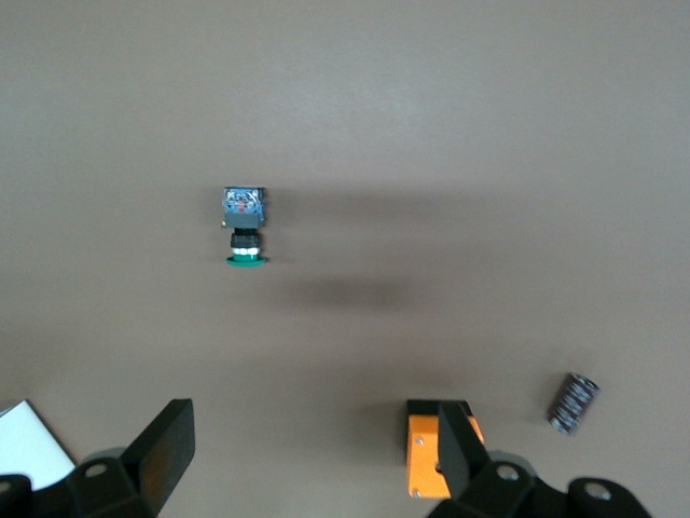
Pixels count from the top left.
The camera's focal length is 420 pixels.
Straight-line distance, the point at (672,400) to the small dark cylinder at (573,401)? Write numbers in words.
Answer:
five inches
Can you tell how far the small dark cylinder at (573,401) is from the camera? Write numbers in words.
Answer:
eighteen inches
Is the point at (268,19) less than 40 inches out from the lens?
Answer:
yes
